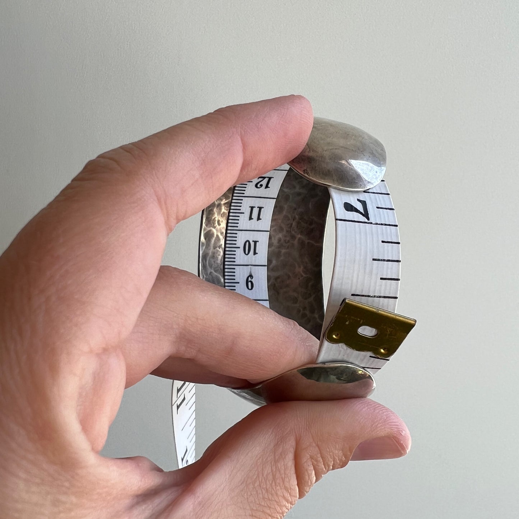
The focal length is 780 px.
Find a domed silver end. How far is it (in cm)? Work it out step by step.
Position in the image: (312, 384)
Endpoints: (233, 392), (372, 378)
Size in pixels = sqrt((372 - 233)^2 + (392 - 378)^2) = 140 px
Real size: about 3.6 cm
Depth = focal length * real size / size in pixels = 780 * 3.6 / 140 = 20.1 cm
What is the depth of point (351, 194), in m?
0.19
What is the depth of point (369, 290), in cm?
18.7
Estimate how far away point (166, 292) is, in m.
0.20
